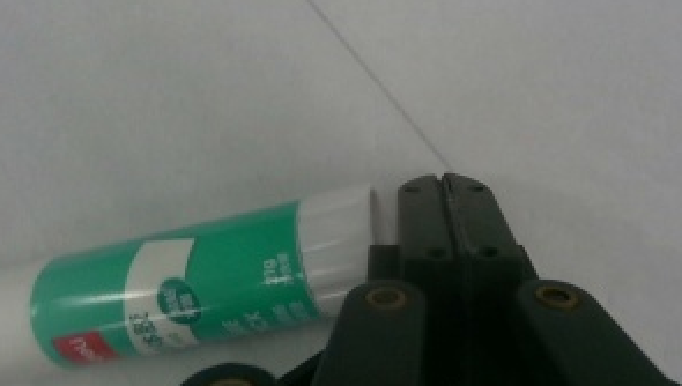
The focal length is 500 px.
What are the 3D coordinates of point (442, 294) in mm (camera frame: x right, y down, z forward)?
(15, 15, 73)

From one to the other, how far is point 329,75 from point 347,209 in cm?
4.4

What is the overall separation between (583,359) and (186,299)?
8.1 centimetres

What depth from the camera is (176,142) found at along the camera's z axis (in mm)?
133

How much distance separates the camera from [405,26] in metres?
0.121

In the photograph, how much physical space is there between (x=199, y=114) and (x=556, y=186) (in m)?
0.089

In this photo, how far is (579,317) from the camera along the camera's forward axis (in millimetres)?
63

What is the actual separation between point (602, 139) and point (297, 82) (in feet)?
0.242

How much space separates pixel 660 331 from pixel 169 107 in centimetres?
12.8

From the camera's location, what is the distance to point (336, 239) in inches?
3.77

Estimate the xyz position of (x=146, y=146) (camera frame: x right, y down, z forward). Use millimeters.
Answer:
(-49, -12, 135)

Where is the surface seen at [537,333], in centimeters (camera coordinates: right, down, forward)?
(2.5, 1.8, 6.1)

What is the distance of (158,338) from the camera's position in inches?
4.48

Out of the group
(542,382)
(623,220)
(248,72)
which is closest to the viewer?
(542,382)

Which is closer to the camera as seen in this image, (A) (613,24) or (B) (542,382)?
(B) (542,382)

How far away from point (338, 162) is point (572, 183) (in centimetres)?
5.4

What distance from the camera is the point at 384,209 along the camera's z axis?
117 millimetres

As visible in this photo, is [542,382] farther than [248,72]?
No

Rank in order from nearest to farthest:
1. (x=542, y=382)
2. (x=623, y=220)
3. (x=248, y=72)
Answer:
(x=542, y=382) → (x=623, y=220) → (x=248, y=72)

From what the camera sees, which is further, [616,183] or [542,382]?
[616,183]

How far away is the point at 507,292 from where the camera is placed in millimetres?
73

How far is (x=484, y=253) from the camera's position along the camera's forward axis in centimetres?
7.5

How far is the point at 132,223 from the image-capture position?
134 millimetres
